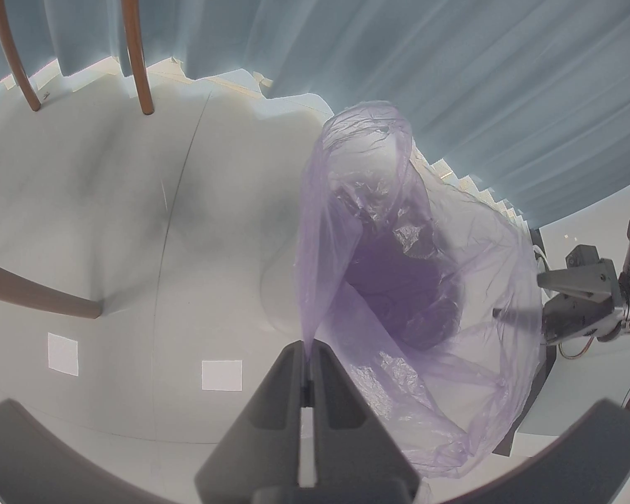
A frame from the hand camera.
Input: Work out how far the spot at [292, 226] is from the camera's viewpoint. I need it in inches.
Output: ~17.8 in
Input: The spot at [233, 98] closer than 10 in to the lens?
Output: no
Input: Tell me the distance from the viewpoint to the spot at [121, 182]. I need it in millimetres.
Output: ~300 mm
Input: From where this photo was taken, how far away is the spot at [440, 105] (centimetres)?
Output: ~47.9 cm
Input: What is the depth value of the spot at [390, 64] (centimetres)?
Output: ~38.1 cm
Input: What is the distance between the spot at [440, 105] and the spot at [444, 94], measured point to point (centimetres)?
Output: ~4.2 cm
